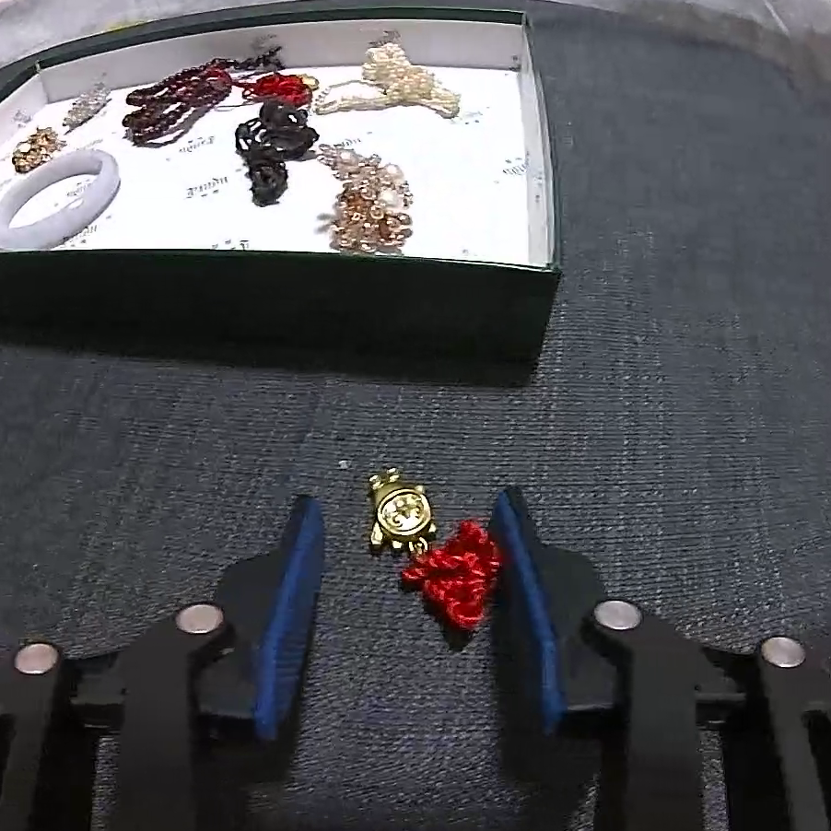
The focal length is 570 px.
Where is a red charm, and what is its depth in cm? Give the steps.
Pixel: (455, 574)
Edge pixels: (434, 605), (491, 539)
Size in pixels = sqrt((491 - 434)^2 + (605 - 539)^2) = 87 px
Actual size ≈ 1.8 cm
Distance from the camera = focal length * actual size / size in pixels = 570 * 1.8 / 87 = 11.8 cm
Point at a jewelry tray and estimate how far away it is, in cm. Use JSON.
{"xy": [179, 258], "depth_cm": 13.5}
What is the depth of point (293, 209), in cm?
19.9
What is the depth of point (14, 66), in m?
0.460
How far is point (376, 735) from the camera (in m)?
0.097
